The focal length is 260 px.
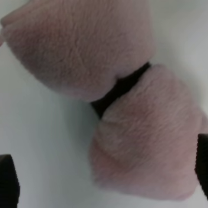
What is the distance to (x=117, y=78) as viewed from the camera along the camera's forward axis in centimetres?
17.2

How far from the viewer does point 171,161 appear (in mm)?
172

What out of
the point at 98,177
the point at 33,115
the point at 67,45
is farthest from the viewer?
the point at 33,115

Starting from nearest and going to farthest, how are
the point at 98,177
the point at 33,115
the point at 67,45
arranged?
the point at 67,45, the point at 98,177, the point at 33,115

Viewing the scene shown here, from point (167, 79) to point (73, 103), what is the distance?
0.304ft

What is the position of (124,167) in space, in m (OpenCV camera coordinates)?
(0.014, 0.043, 0.179)

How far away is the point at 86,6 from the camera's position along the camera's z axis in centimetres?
15.9

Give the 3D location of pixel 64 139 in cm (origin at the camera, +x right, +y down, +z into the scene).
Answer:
(-3.6, 3.2, 24.0)

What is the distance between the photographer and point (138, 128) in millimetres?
171

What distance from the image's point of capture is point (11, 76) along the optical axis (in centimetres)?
22.6

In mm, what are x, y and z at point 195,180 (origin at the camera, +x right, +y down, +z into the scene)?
(62, 52, 181)

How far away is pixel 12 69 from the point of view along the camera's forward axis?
22.5 centimetres

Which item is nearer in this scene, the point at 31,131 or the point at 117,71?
the point at 117,71

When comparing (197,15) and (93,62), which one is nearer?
(93,62)

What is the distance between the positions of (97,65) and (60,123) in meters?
0.091

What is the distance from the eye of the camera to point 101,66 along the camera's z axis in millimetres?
165

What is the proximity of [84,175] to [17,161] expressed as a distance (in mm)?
61

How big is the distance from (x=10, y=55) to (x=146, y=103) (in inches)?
4.93

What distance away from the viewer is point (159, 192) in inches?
7.01

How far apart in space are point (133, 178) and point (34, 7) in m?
0.126

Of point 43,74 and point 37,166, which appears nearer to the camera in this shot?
point 43,74

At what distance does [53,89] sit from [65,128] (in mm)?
69

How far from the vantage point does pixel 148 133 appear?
0.558ft
